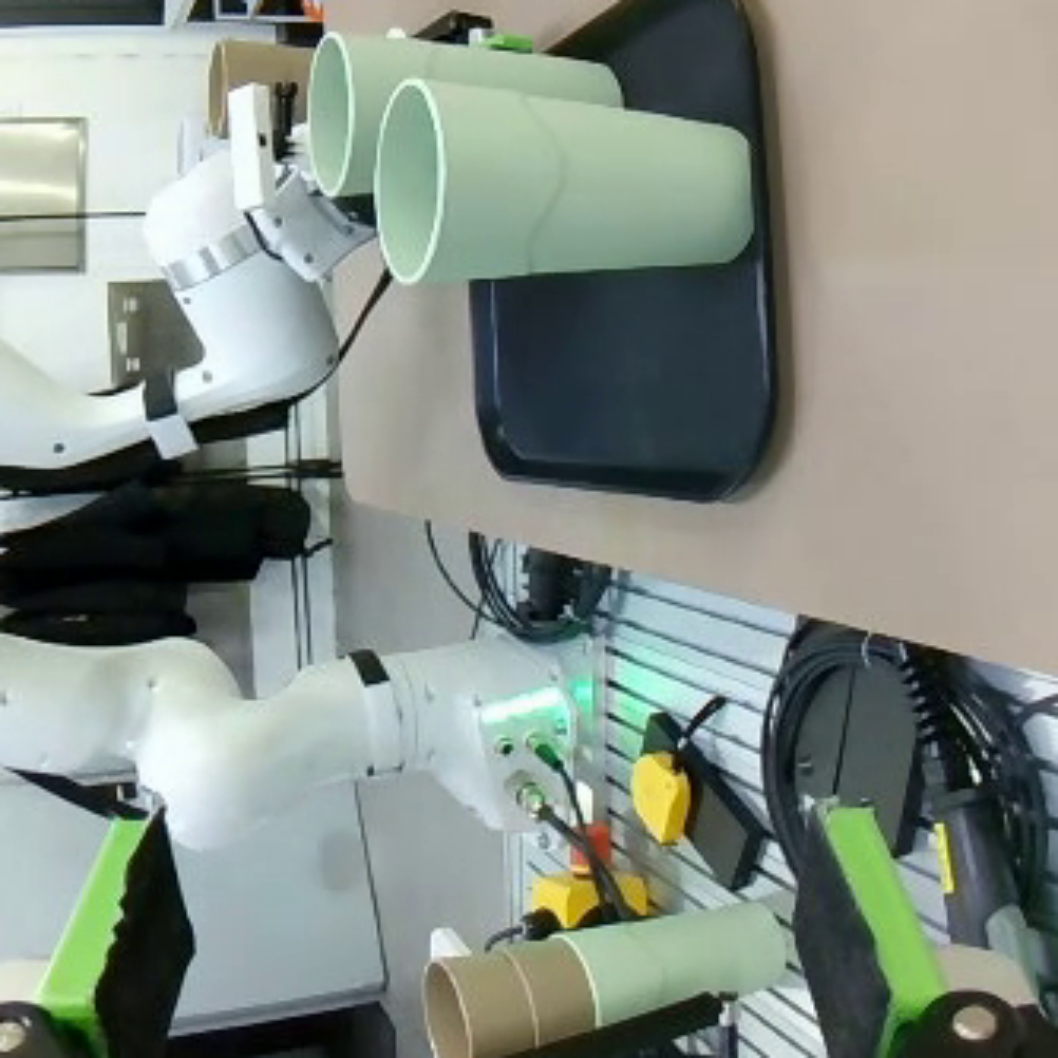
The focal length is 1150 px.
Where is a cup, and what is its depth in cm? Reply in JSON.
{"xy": [502, 185], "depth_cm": 44.1}
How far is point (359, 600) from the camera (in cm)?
426.2
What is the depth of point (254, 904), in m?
4.527
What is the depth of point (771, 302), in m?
0.491
